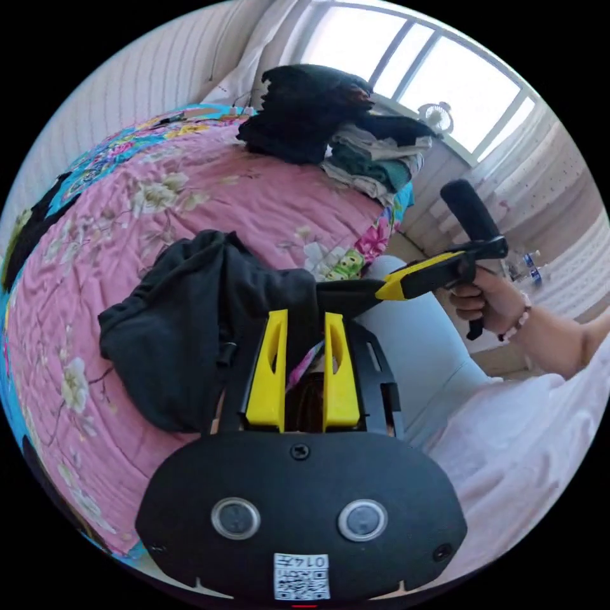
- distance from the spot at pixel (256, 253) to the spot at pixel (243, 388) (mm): 245
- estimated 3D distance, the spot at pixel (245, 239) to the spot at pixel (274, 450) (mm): 299
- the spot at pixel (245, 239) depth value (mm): 277
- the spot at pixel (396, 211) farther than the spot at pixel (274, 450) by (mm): 478
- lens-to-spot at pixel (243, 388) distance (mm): 69
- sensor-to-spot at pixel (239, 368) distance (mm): 78
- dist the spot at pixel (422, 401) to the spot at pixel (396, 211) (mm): 589
